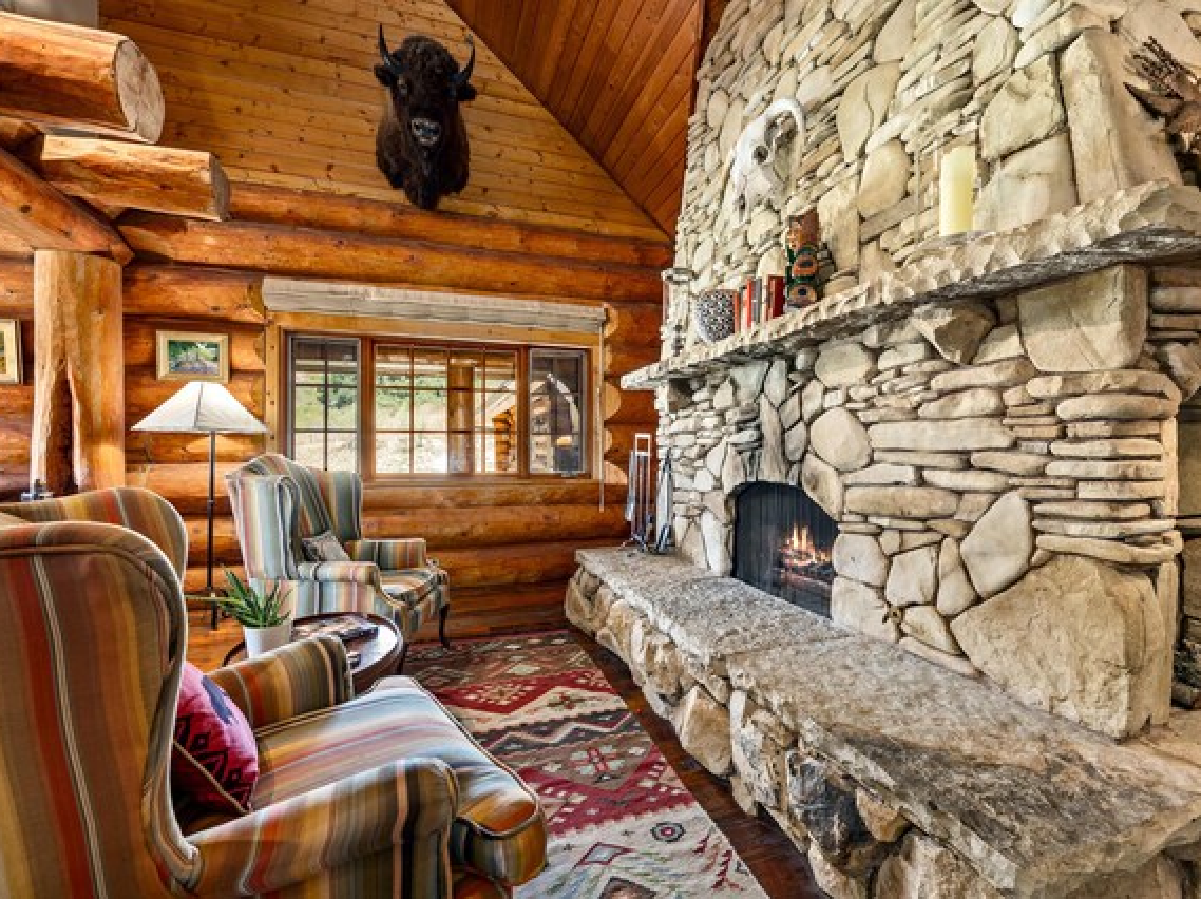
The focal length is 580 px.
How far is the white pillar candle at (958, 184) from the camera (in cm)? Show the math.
Edges: (958, 145), (957, 235)
True span ~ 27.1 cm
Apparent span = sqrt((958 - 957)**2 + (235 - 145)**2) = 90 px
Depth = focal length * true span / apparent span = 580 * 27.1 / 90 = 174.6 cm
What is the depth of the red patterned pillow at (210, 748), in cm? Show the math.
Edges: (193, 665), (181, 808)
True span ~ 25.2 cm
Apparent span = sqrt((193 - 181)**2 + (808 - 665)**2) = 144 px
Depth = focal length * true span / apparent span = 580 * 25.2 / 144 = 101.5 cm
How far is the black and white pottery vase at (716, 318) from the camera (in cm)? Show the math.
Edges: (714, 288), (714, 342)
True span ~ 26.6 cm
Apparent span = 342 - 288 = 54 px
Depth = focal length * true span / apparent span = 580 * 26.6 / 54 = 285.7 cm
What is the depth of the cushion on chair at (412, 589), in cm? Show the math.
Edges: (380, 585), (445, 583)
True span ~ 33.8 cm
Apparent span = sqrt((445 - 380)**2 + (585 - 583)**2) = 65 px
Depth = focal length * true span / apparent span = 580 * 33.8 / 65 = 301.6 cm
